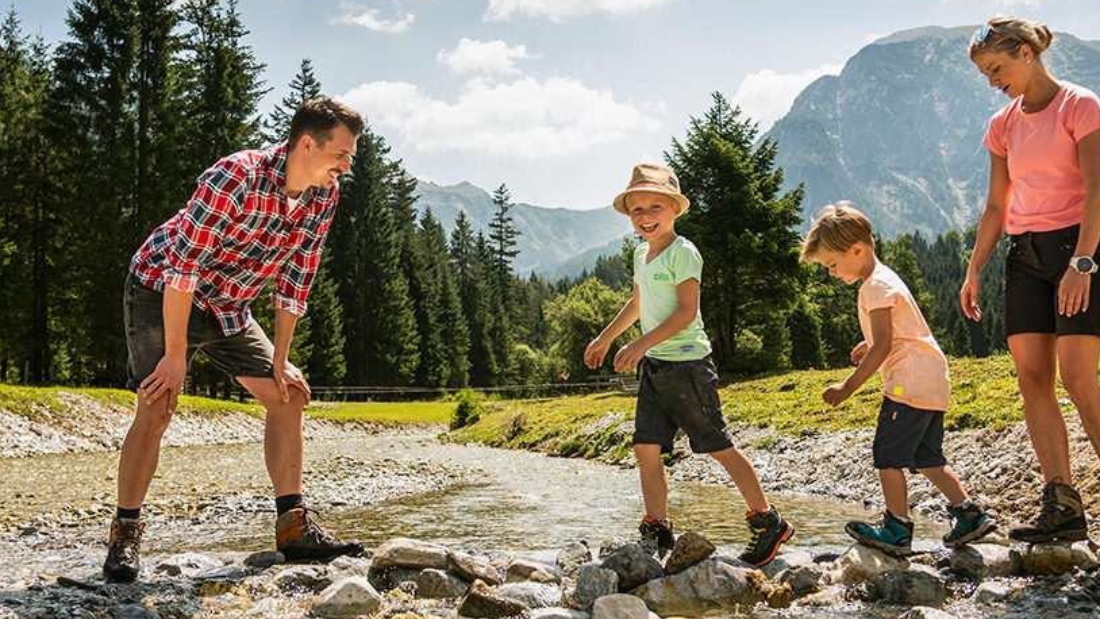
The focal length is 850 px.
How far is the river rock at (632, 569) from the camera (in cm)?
488.3
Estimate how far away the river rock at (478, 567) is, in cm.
529.7
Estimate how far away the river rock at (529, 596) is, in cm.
480.9
